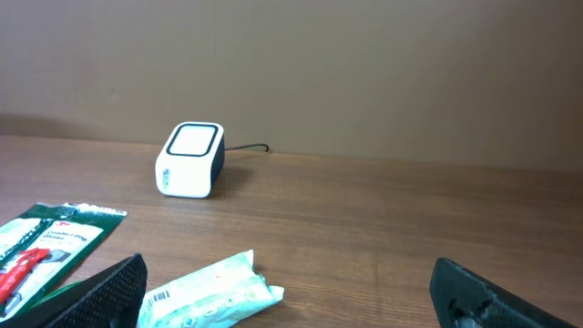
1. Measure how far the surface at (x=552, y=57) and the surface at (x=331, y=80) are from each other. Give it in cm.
Best guess: 38.2cm.
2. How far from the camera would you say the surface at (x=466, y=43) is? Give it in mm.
Roughly 513mm from the viewpoint.
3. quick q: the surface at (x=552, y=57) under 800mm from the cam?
Yes.
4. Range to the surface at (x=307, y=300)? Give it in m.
Around 0.300m.
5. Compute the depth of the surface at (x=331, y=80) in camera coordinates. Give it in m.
The surface at (x=331, y=80) sits about 0.566m away.
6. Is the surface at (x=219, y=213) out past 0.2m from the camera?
Yes.
